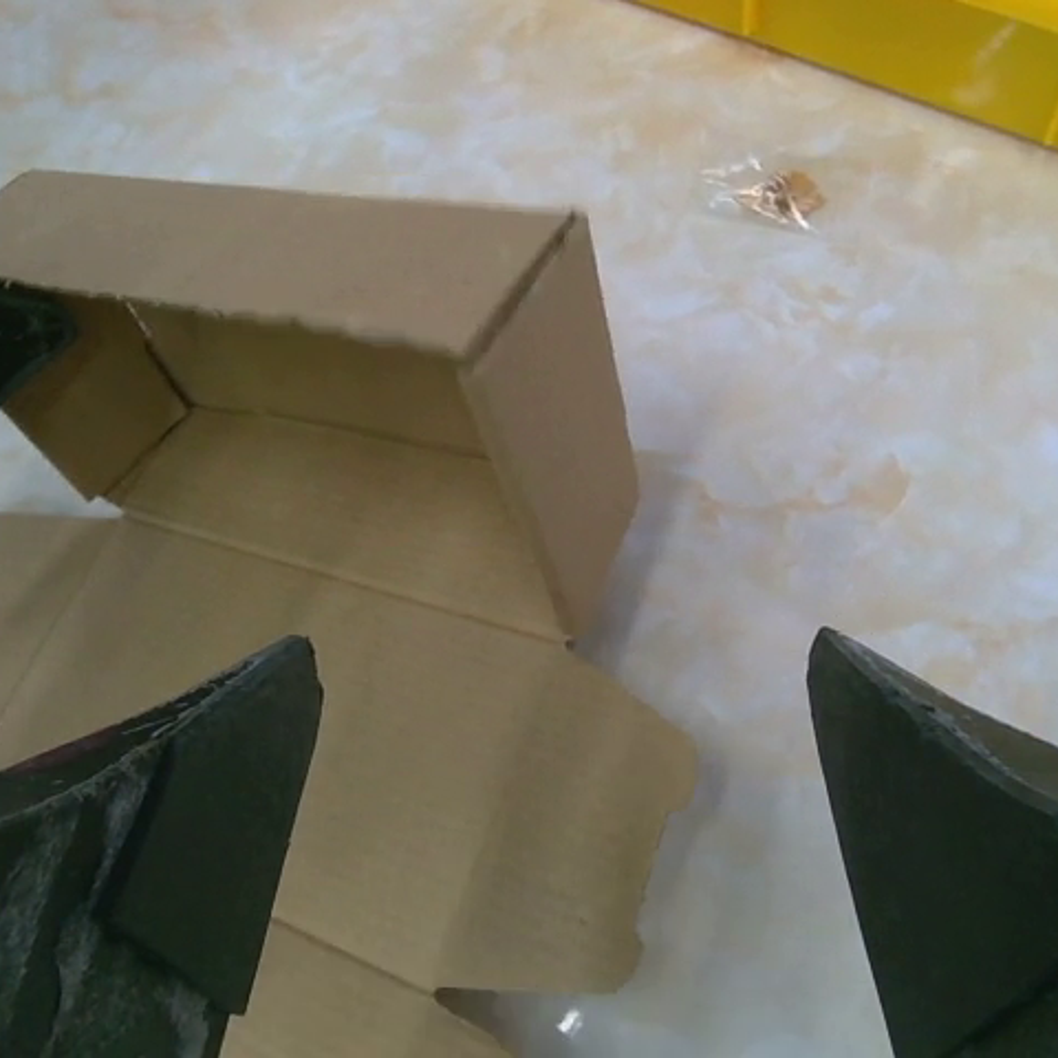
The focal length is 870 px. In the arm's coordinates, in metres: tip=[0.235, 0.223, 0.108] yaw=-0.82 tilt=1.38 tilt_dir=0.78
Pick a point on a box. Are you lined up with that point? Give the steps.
Box: pixel (325, 441)
Going straight down, the gripper lands at: (627, 782)
Gap right in the image ≈ -0.100 m
Gap up in the image ≈ 0.115 m
Image right, in the arm's axes = (cos(yaw), sin(yaw)) = (cos(-0.82), sin(-0.82)) = (0.682, -0.731)
Image up, in the arm's axes = (-sin(yaw), cos(yaw)) = (0.731, 0.682)
Move = gap right × image right + gap up × image up = -0.100 × (0.682, -0.731) + 0.115 × (0.731, 0.682) = (0.016, 0.152) m
Goal = tip + move = (0.235, 0.223) + (0.016, 0.152) = (0.251, 0.375) m
Length of the move = √(0.016² + 0.152²) = 0.153 m
Lined up (within 0.02 m)? 0.153 ≥ 0.02, so no
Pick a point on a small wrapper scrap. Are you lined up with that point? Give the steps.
Small wrapper scrap: pixel (776, 195)
Going straight down, the gripper lands at: (627, 782)
Gap right in the image ≈ 0.061 m
Gap up in the image ≈ 0.207 m
Image right, in the arm's axes = (cos(yaw), sin(yaw)) = (cos(-0.82), sin(-0.82)) = (0.682, -0.731)
Image up, in the arm's axes = (-sin(yaw), cos(yaw)) = (0.731, 0.682)
Move = gap right × image right + gap up × image up = 0.061 × (0.682, -0.731) + 0.207 × (0.731, 0.682) = (0.193, 0.097) m
Goal = tip + move = (0.235, 0.223) + (0.193, 0.097) = (0.428, 0.320) m
Length of the move = √(0.193² + 0.097²) = 0.216 m
Lined up (within 0.02 m)? 0.216 ≥ 0.02, so no
